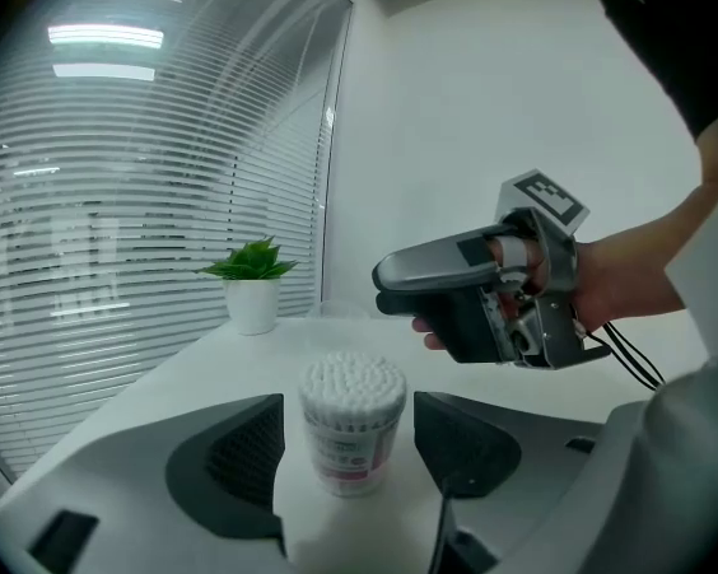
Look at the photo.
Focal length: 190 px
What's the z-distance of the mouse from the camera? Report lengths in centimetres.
I can't find the mouse in this picture.
